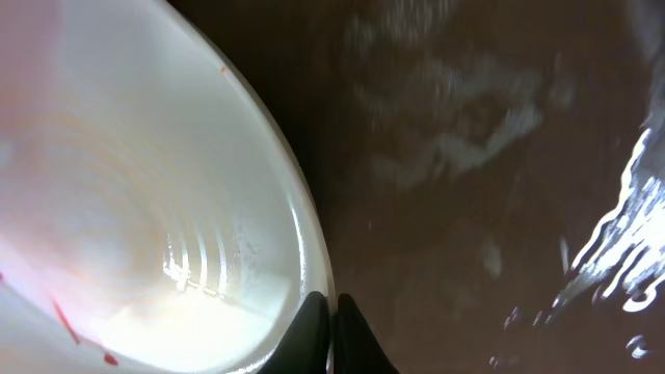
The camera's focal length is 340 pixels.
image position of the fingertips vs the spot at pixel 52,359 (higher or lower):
higher
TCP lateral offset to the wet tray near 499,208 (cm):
right: 4
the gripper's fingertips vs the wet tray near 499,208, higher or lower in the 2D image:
lower
